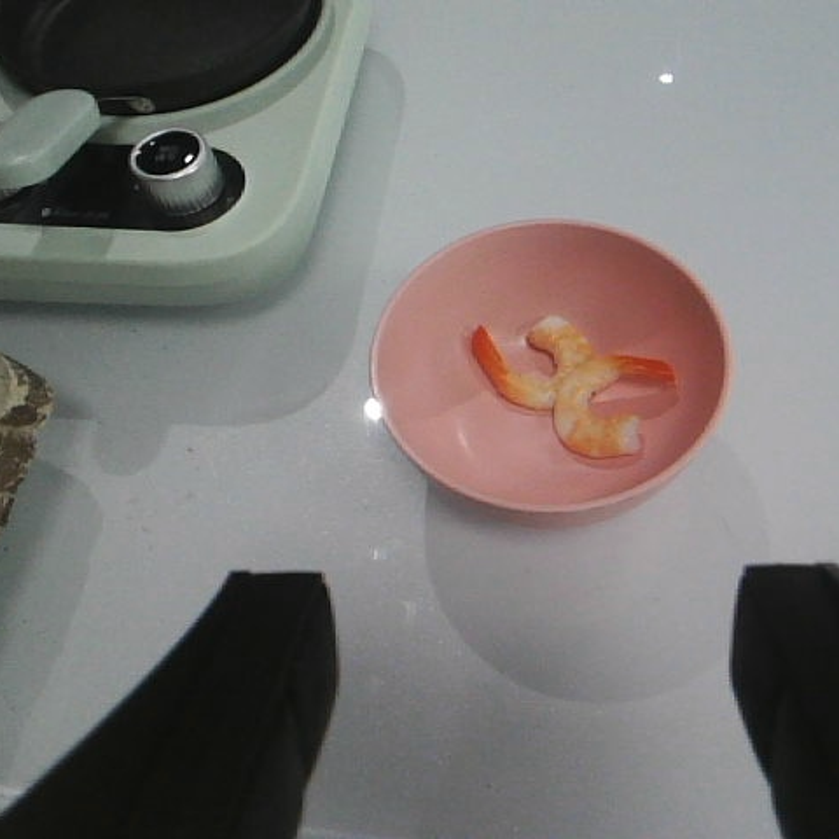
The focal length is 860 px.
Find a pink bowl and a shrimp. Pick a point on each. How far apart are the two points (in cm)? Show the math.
Pink bowl: pixel (511, 275), depth ≈ 36.6 cm
Shrimp: pixel (593, 436), depth ≈ 35.0 cm
Difference in the image plane ≈ 7.6 cm
Depth difference = 36.6 − 35.0 = 1.6 cm
Total distance = √(difference in the image plane² + depth difference²) = √(7.6² + 1.6²) = 7.8 cm
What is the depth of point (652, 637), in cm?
32.2
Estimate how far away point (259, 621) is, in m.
0.10
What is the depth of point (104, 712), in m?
0.31
